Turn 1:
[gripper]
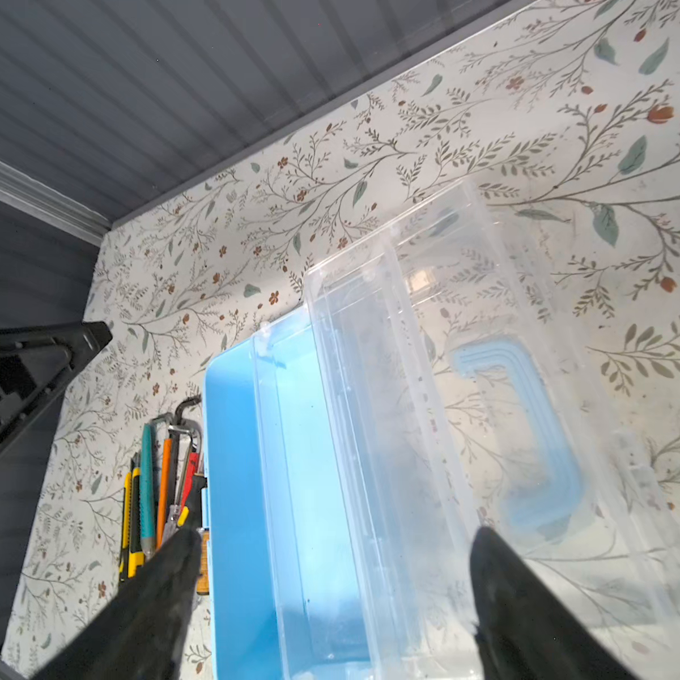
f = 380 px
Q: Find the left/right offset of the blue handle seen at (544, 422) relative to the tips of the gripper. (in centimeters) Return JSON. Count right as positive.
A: {"right_cm": 16}
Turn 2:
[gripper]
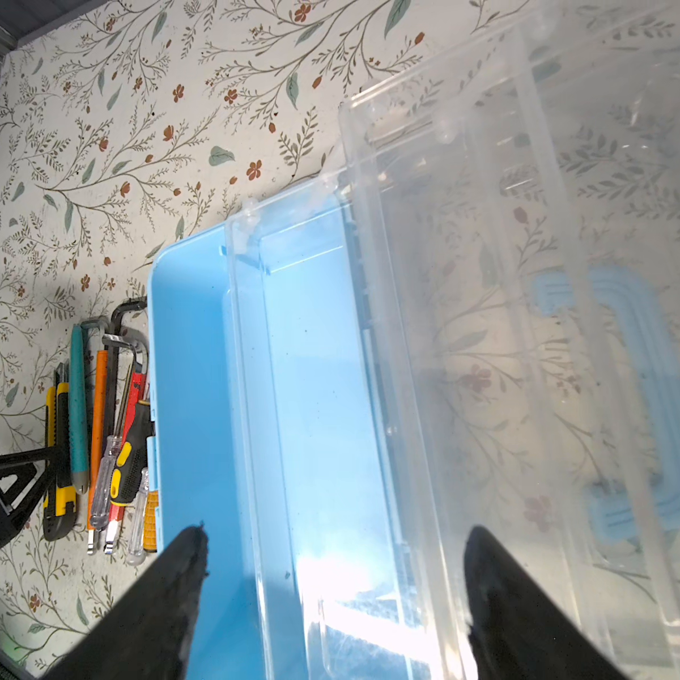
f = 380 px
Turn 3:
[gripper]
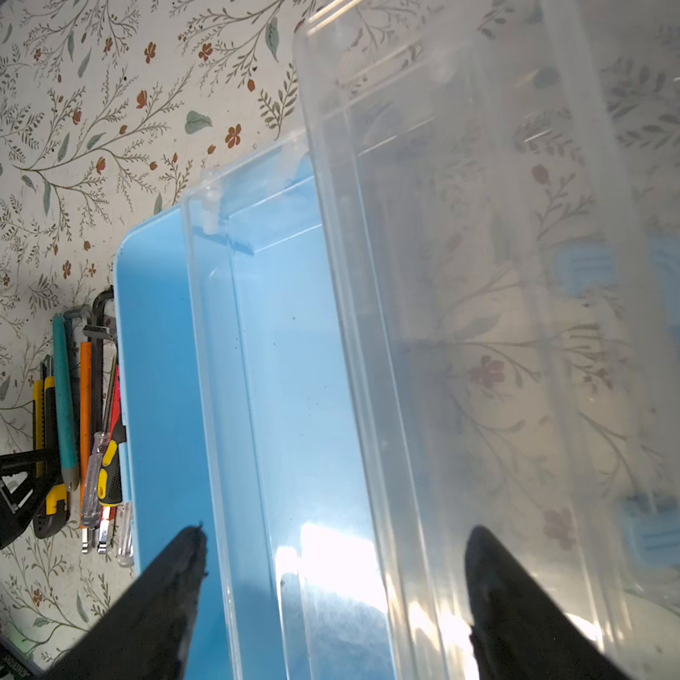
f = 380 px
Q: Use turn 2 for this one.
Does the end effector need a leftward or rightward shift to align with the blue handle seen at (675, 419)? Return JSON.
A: {"result": "right"}
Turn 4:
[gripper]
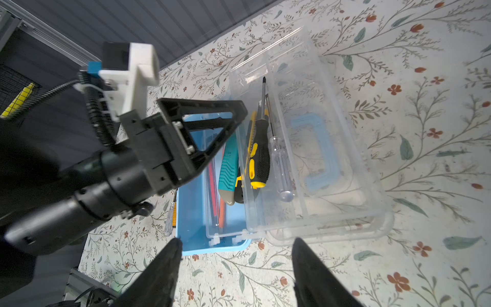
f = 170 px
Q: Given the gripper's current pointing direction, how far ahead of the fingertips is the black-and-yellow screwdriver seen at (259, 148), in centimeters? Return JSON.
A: {"result_cm": 13}
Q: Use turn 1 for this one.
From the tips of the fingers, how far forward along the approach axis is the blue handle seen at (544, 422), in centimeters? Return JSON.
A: {"result_cm": 16}
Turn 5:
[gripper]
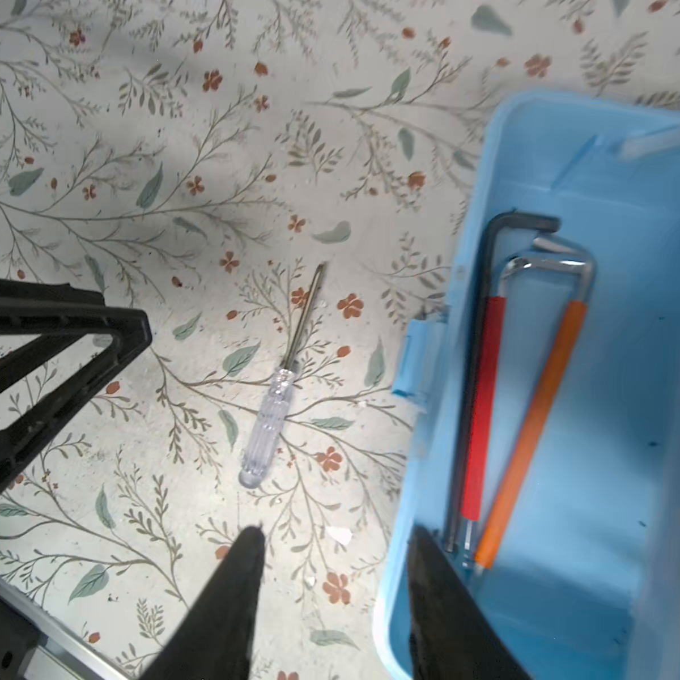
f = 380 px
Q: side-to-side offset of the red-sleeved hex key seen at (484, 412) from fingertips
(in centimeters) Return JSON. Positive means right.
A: {"right_cm": 9}
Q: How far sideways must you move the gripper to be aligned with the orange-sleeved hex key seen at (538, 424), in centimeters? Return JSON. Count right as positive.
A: {"right_cm": 12}
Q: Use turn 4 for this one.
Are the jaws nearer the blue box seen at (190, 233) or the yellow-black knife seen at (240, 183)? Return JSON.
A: {"result": "yellow-black knife"}
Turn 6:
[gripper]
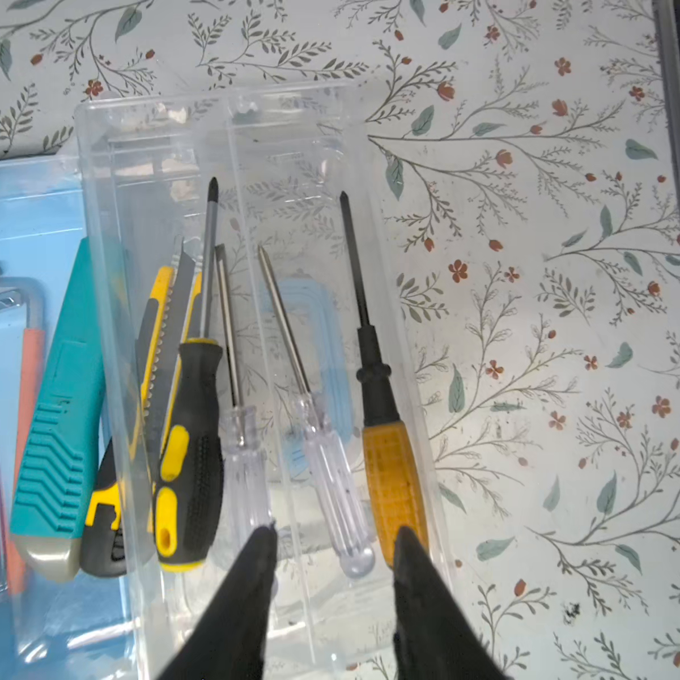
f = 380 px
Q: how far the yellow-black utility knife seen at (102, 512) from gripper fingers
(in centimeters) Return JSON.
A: {"result_cm": 14}
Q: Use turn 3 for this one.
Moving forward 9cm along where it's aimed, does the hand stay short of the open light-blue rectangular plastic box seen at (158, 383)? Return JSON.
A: {"result": true}
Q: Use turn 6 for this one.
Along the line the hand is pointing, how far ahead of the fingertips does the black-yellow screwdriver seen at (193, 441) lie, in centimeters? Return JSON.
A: {"result_cm": 6}
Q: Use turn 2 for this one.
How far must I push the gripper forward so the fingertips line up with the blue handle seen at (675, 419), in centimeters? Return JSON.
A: {"result_cm": 9}
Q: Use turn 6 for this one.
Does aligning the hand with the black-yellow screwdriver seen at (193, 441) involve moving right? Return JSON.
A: {"result": false}
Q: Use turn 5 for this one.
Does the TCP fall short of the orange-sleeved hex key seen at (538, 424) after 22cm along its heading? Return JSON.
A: {"result": false}
